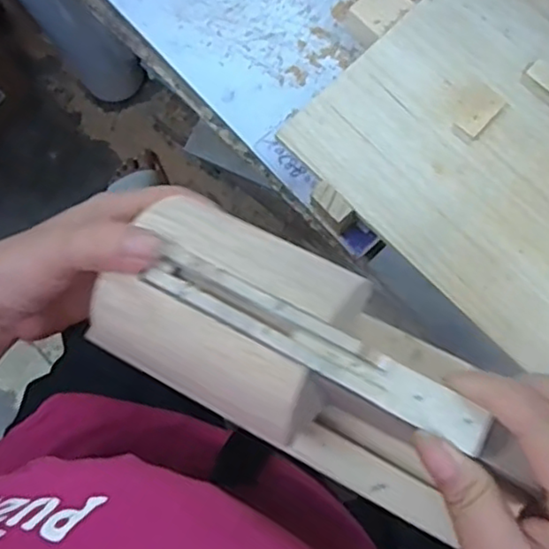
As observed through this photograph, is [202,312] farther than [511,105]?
No

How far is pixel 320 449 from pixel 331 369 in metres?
0.077

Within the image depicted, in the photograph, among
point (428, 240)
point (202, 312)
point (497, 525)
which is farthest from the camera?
point (428, 240)

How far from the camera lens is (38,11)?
37.43 inches

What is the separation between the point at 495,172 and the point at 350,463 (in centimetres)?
19.3

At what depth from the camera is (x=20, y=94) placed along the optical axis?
112.3 centimetres

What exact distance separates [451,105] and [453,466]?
23.8cm

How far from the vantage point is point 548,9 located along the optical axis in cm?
40.0

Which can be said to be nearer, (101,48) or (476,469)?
(476,469)

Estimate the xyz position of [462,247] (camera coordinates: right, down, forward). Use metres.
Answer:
(0.111, -0.016, 0.375)

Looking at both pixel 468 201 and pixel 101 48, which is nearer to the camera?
pixel 468 201

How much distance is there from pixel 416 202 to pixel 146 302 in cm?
18.1

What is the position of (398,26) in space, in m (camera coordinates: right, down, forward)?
(0.081, -0.163, 0.408)

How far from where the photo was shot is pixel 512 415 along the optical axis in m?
0.225

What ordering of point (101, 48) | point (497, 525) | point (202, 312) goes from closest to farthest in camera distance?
point (497, 525) → point (202, 312) → point (101, 48)

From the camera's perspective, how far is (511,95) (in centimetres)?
38.8

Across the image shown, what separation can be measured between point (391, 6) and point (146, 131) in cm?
81.4

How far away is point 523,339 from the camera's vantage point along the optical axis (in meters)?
0.367

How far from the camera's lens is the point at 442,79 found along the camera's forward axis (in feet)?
1.298

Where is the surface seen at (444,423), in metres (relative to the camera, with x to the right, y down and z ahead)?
(0.062, 0.054, 0.239)

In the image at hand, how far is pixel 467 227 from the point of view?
0.377 metres

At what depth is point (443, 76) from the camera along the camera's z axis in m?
0.396

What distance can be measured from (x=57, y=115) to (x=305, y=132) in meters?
0.904
